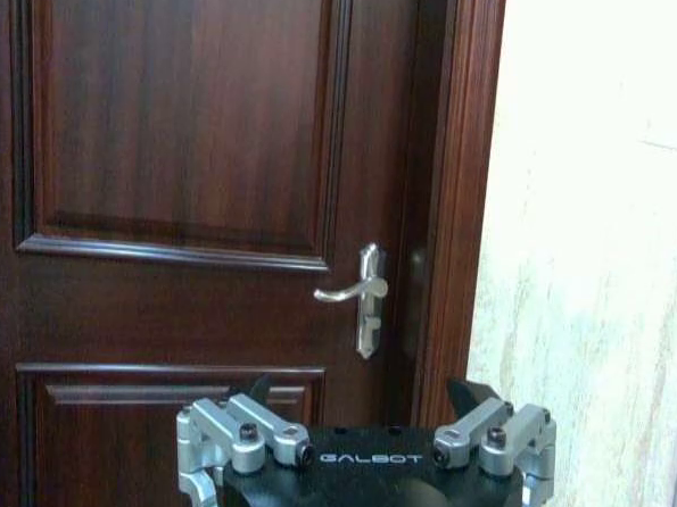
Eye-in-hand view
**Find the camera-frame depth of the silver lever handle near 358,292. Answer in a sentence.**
Its depth is about 56.4 cm.

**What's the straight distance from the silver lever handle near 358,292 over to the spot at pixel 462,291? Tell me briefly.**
About 15.0 cm, straight-line.

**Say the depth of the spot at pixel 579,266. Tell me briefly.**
Estimated at 58.6 cm.

